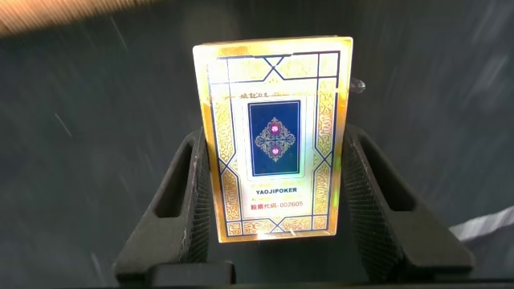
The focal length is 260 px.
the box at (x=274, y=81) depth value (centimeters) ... 9.7
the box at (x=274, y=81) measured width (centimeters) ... 5.6
